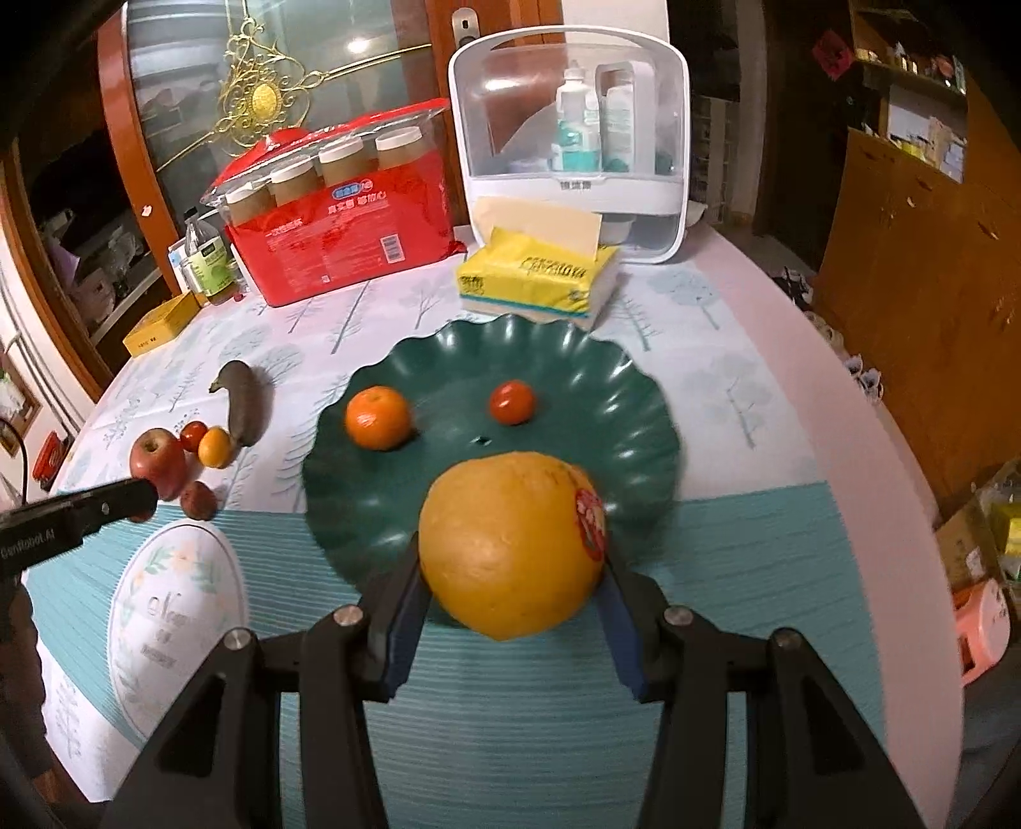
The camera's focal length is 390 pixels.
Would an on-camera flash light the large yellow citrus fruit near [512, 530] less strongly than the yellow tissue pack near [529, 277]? no
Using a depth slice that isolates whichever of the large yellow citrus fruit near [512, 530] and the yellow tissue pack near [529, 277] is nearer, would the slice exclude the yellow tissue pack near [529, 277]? yes
